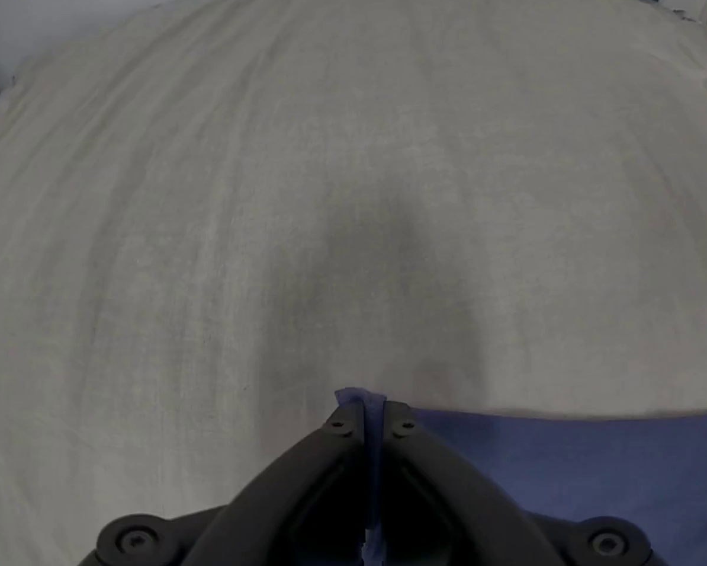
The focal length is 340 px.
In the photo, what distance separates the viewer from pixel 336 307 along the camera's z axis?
0.463 ft

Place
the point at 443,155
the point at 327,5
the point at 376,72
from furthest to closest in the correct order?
the point at 327,5 > the point at 376,72 > the point at 443,155

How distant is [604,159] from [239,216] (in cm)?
22.4

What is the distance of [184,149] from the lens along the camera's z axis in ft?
0.638

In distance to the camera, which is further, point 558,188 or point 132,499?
point 558,188

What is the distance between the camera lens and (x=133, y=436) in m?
0.124

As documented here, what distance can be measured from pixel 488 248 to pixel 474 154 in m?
0.061

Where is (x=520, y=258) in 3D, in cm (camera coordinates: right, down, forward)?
(7.8, -1.1, 14.3)

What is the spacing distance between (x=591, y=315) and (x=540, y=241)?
4.4 centimetres

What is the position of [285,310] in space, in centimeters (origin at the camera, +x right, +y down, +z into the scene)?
(-2.9, 1.2, 14.2)

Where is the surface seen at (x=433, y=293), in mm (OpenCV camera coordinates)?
(34, 5, 140)

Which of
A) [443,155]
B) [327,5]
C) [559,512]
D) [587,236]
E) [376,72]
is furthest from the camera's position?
[327,5]

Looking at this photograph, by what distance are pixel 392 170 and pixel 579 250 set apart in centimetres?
10.6

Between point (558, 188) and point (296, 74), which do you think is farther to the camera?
point (296, 74)

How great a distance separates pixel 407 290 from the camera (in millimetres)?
141

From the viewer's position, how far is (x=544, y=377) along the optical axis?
0.121 m

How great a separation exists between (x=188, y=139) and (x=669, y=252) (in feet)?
1.028

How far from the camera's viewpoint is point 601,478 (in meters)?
0.095

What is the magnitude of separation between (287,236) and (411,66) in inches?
6.60

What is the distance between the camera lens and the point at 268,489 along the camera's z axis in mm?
65

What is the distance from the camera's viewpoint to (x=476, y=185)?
0.161 metres

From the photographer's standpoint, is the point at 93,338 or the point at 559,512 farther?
the point at 93,338

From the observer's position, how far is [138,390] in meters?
0.132
